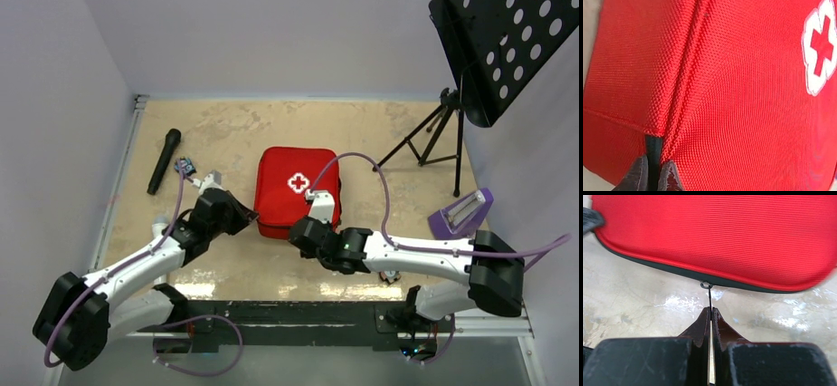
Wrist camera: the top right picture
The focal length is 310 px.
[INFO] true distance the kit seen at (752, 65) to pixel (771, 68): 1.8 centimetres.
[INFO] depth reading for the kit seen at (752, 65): 17.8 centimetres.
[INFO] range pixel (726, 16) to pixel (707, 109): 4.8 centimetres.
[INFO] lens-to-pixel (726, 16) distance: 15.8 centimetres.
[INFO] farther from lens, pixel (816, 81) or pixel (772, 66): Pixel (816, 81).
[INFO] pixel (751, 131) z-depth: 18.5 centimetres.
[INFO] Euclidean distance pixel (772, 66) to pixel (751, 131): 4.2 centimetres.
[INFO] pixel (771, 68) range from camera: 19.1 centimetres.
